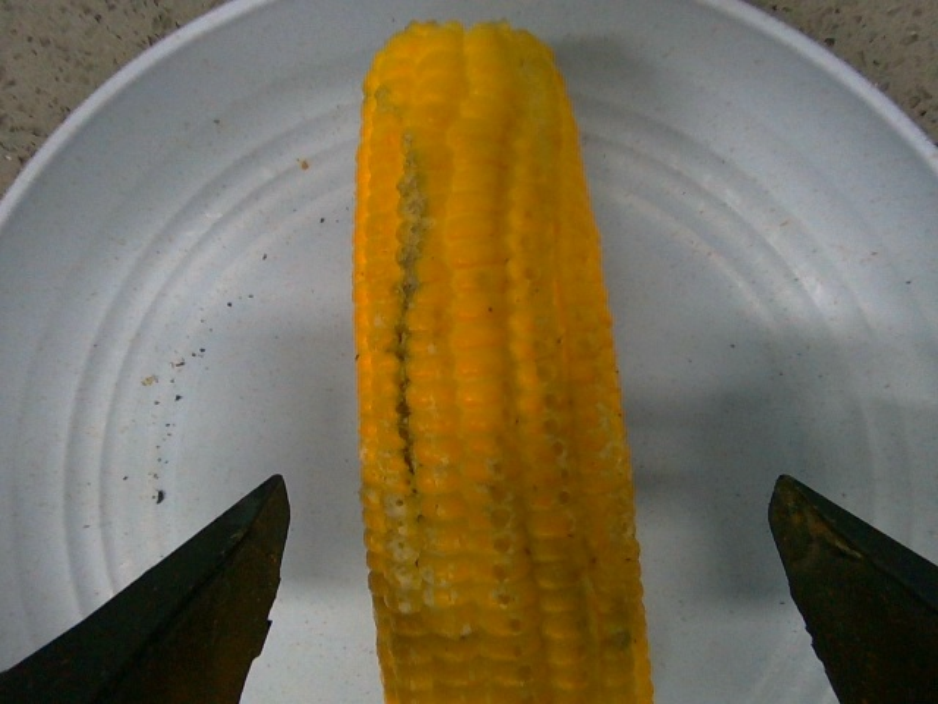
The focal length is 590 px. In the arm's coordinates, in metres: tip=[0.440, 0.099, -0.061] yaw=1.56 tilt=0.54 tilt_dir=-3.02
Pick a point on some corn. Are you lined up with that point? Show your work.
Corn: at (500, 512)
Going straight down, the gripper lands at: (515, 489)
Error right in the image ≈ -0.002 m
Error up in the image ≈ 0.000 m
Image right, in the arm's axes = (cos(yaw), sin(yaw)) = (cos(1.56), sin(1.56)) = (0.011, 1.000)
Image up, in the arm's axes = (-sin(yaw), cos(yaw)) = (-1.000, 0.011)
Move = error right × image right + error up × image up = -0.002 × (0.011, 1.000) + 0.000 × (-1.000, 0.011) = (0.000, -0.002) m
Goal = tip + move = (0.440, 0.099) + (0.000, -0.002) = (0.440, 0.097) m
Distance to move = √(0.000² + (-0.002)²) = 0.002 m
Lined up (within 0.02 m)? 0.002 < 0.02, so yes
